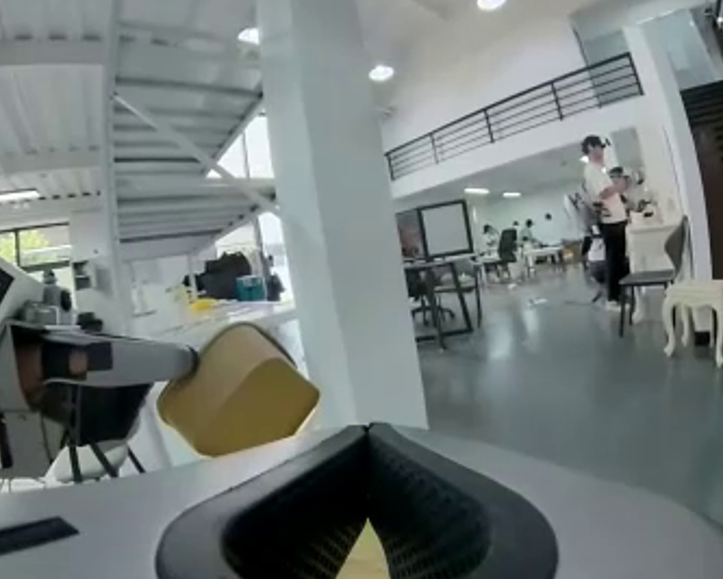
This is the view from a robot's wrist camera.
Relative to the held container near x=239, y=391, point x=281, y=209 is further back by 2.2 feet.
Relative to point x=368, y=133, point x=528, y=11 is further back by 11.5 feet.
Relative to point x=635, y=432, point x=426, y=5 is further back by 11.7 feet.
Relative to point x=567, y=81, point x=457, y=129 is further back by 5.2 feet.
